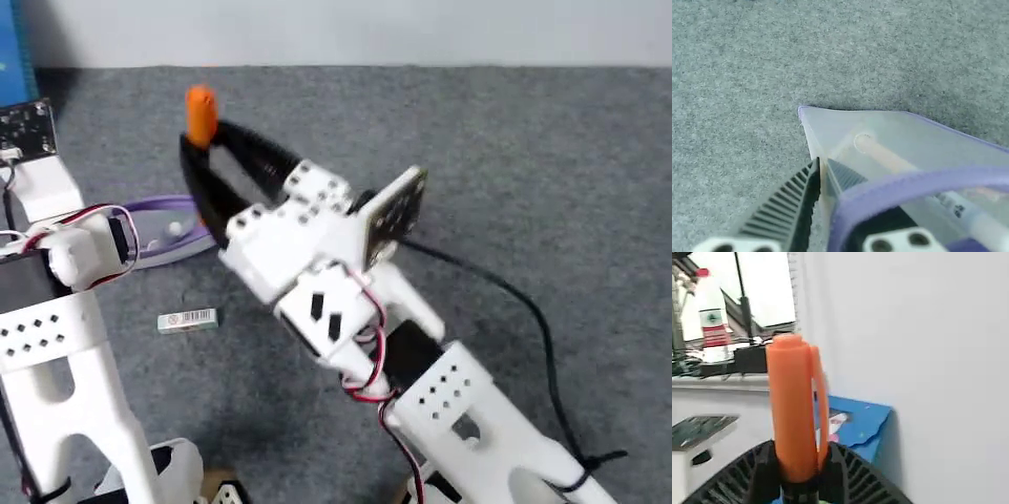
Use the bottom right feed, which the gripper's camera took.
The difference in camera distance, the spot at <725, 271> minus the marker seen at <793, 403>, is 1.076m.
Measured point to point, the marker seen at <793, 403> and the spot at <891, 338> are 0.442m apart.
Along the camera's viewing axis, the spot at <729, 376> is 0.846m out.
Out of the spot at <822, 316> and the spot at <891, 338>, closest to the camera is the spot at <891, 338>.
